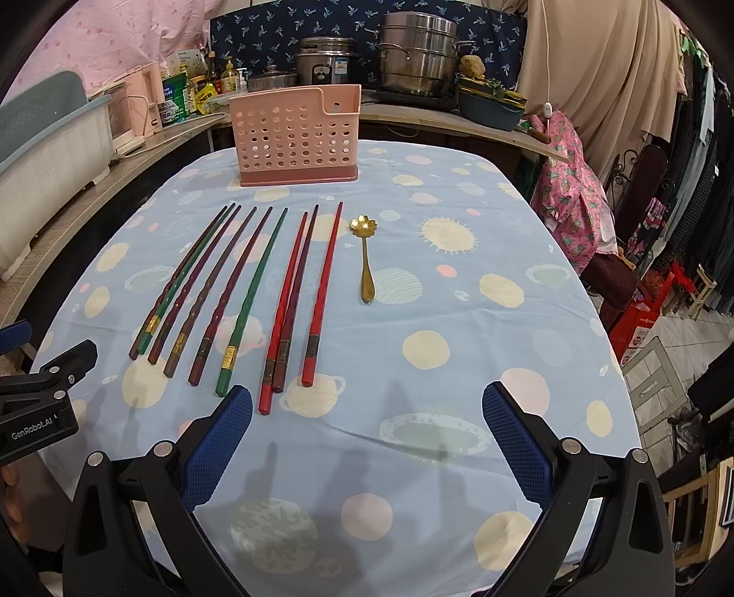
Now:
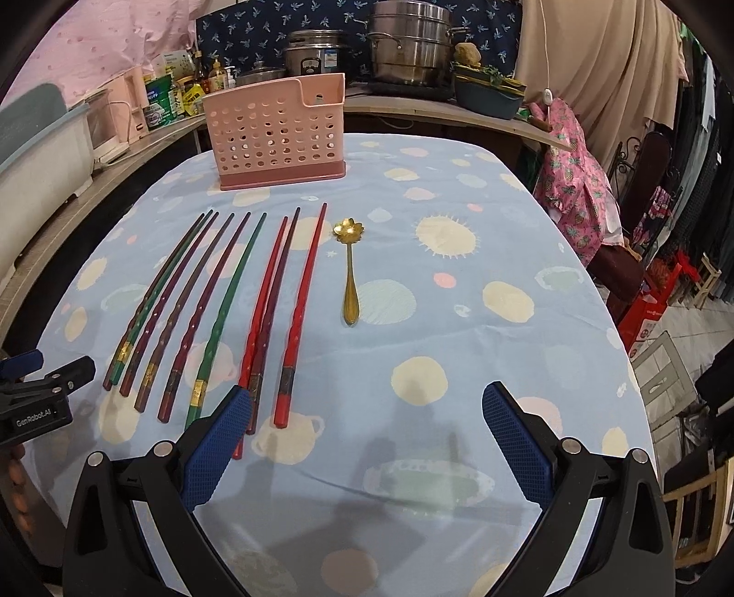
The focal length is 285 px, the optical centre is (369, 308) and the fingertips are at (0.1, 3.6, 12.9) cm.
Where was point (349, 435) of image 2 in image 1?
[367, 392]
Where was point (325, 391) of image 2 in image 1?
[346, 356]
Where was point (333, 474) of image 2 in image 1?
[353, 425]
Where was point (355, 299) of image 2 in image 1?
[370, 282]
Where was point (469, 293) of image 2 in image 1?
[468, 282]
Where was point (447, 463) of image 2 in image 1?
[450, 417]
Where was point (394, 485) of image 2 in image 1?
[405, 435]
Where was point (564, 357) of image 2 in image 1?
[551, 339]
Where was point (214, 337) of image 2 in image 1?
[244, 311]
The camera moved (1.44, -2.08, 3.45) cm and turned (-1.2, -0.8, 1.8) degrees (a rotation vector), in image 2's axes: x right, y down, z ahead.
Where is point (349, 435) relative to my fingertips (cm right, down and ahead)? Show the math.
Match in image 1: (367, 392)
Lens distortion: too large to triangulate
Depth ≈ 15.4 cm
Right of the camera ≈ -1.2 cm
Down from the camera ≈ 7.3 cm
From the fingertips = (right, down, depth) - fingertips = (-1.2, 7.3, 15.4) - (0.1, 3.6, 12.9) = (-1.3, 3.7, 2.5) cm
Is that point where the fingertips would close? no
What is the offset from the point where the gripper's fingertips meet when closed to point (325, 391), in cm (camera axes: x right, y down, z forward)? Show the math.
Match in image 1: (346, 356)
Lens distortion: small
Corrected for the turn = (346, 356) rotated by (1.2, 0.8, -1.8) degrees = (351, 350)
Shift in y = 350 - 391 = -41 px
Pixels from centre = 350 - 308 = 42 px
Depth = (focal length × move down - pixels from centre × move ahead) / shift = (285 × (-2.08) - 42 × 3.45) / (-41) = (-592.8 - 144.9) / (-41) = -737.7 / (-41) = 18.0 cm
Right of the camera ≈ -2.8 cm
Down from the camera ≈ 5.4 cm
From the fingertips = (right, down, depth) - fingertips = (-2.8, 5.4, 18.0) - (0.1, 3.6, 12.9) = (-2.9, 1.8, 5.1) cm
Is that point where the fingertips would close? no
